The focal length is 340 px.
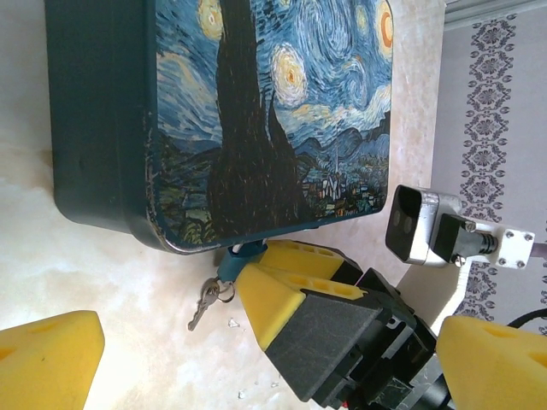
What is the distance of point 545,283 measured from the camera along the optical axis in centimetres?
55.3

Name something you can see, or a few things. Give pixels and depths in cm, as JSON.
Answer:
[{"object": "key", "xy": [202, 305], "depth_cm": 19.9}]

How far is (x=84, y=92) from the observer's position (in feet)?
0.356

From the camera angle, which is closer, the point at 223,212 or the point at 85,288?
the point at 223,212

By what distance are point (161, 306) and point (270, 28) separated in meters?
0.142

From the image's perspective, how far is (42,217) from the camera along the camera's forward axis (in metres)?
0.132

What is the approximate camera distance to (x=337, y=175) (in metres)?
0.164

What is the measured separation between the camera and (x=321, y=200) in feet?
0.506

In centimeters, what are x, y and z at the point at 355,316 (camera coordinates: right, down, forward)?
(4.0, 5.0, 15.4)

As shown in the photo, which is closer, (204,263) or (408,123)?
(204,263)

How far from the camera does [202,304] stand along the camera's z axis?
20.0 cm

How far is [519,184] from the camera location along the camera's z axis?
1.941 feet

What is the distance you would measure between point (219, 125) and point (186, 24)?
1.14 inches

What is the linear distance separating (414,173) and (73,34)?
0.509m

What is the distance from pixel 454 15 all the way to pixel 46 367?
2.763 feet

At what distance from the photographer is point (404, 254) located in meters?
0.190

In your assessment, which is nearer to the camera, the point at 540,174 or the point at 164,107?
the point at 164,107

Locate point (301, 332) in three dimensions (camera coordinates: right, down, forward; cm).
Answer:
(1.6, 5.8, 15.7)
